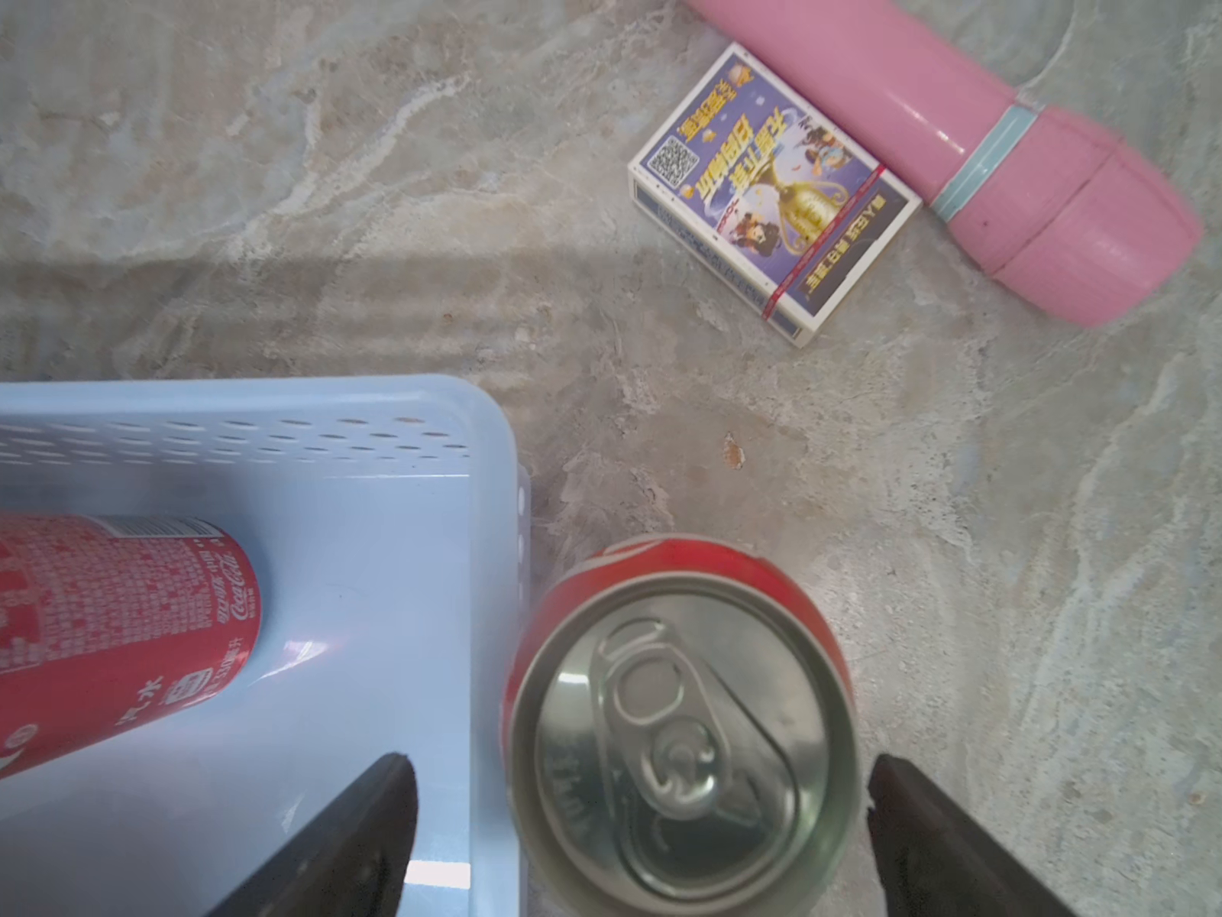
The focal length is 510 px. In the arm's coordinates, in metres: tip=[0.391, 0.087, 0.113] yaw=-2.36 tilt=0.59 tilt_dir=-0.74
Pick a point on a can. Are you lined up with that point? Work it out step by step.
Can: pixel (680, 714)
Going straight down, the gripper lands at: (643, 779)
Gap right in the image ≈ 0.006 m
Gap up in the image ≈ 0.015 m
Image right, in the arm's axes = (cos(yaw), sin(yaw)) = (cos(-2.36), sin(-2.36)) = (-0.710, -0.704)
Image up, in the arm's axes = (-sin(yaw), cos(yaw)) = (0.704, -0.710)
Move = gap right × image right + gap up × image up = 0.006 × (-0.710, -0.704) + 0.015 × (0.704, -0.710) = (0.006, -0.015) m
Target = tip + move = (0.391, 0.087) + (0.006, -0.015) = (0.397, 0.072) m
Distance to move = √(0.006² + (-0.015)²) = 0.016 m
Lined up (within 0.02 m)? 0.016 < 0.02, so yes
